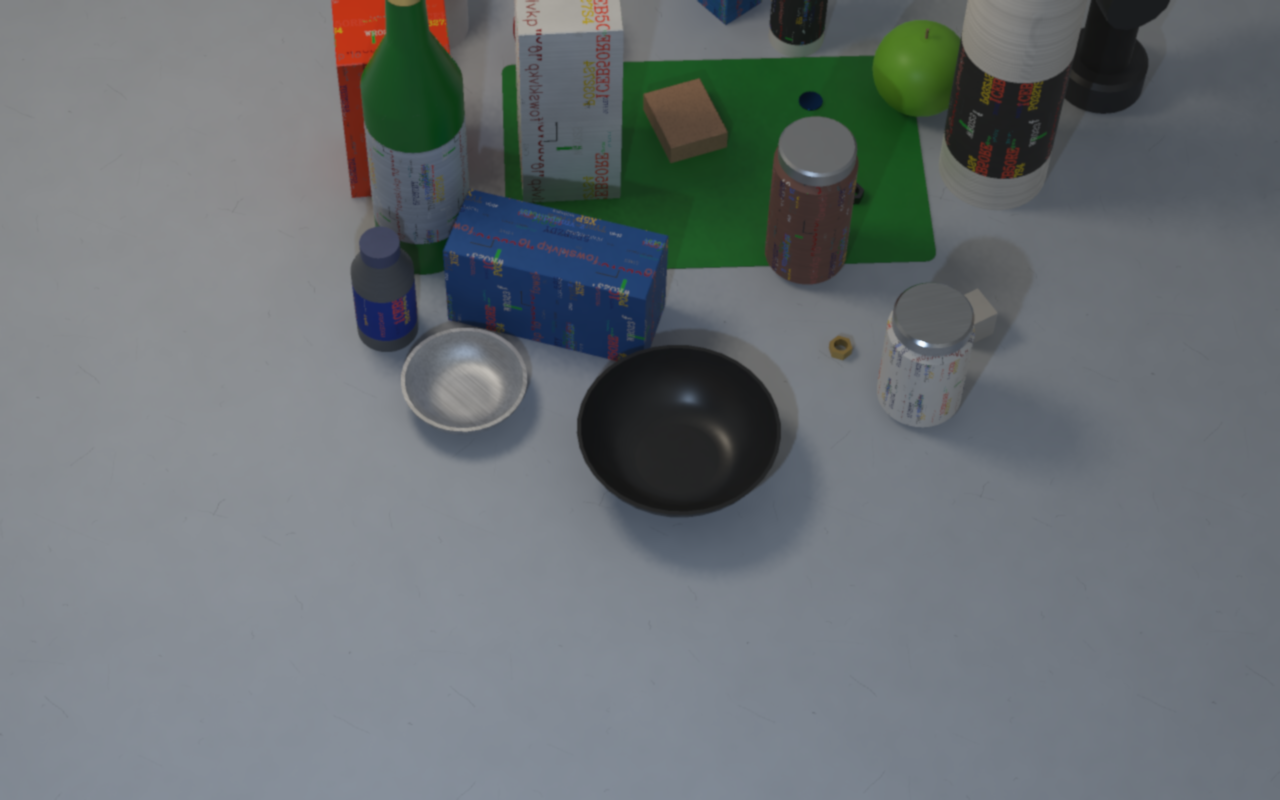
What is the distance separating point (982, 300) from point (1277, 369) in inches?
9.29

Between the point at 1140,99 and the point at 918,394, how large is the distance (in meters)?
0.400

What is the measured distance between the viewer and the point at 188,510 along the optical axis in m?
1.922

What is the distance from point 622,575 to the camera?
74.70 inches

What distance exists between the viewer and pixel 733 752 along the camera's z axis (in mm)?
1818

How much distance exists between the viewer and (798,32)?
216.1 centimetres

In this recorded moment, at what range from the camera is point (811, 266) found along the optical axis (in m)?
2.023

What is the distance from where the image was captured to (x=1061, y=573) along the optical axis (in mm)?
1906

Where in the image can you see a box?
(569,98)

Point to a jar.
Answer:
(811,200)

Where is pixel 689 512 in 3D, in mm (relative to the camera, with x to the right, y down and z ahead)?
(36, 82, 1876)

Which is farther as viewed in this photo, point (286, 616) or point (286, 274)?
point (286, 274)

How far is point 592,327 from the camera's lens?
1.977 metres

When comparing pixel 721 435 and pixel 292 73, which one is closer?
pixel 721 435

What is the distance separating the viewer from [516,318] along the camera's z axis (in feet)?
6.548

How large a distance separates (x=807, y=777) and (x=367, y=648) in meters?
0.328

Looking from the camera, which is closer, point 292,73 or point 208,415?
point 208,415

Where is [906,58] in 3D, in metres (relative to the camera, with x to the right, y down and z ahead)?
(0.216, -0.277, 2.096)

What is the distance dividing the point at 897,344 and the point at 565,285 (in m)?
0.252
